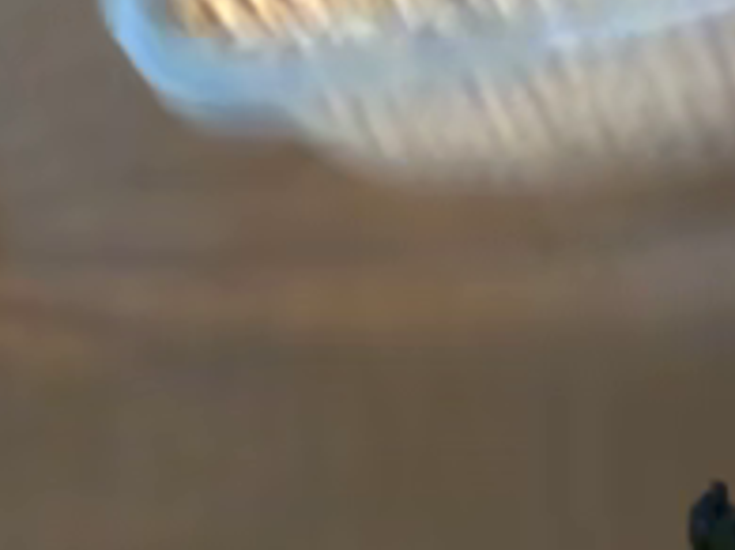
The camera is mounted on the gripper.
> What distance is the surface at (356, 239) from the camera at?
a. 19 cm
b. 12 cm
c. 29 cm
c. 29 cm
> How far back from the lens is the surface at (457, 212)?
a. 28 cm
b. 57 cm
a. 28 cm
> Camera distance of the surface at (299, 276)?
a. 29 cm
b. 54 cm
a. 29 cm
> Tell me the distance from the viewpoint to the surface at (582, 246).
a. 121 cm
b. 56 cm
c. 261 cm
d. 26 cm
d. 26 cm
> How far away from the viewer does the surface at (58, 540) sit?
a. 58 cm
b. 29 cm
b. 29 cm
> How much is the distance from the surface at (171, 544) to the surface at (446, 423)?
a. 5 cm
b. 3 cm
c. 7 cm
c. 7 cm
